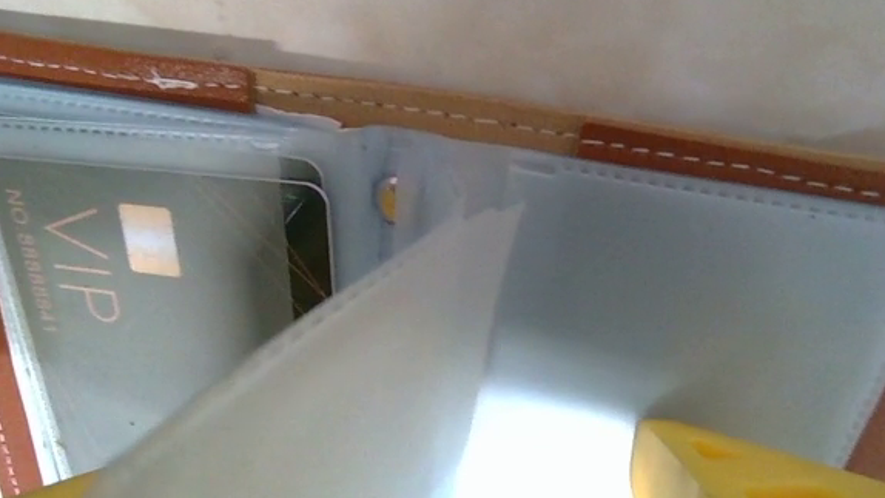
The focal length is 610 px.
The left/right gap between the gripper fingers and the grey credit card marked VIP @ column 117, row 292 measures 5 cm to the left.
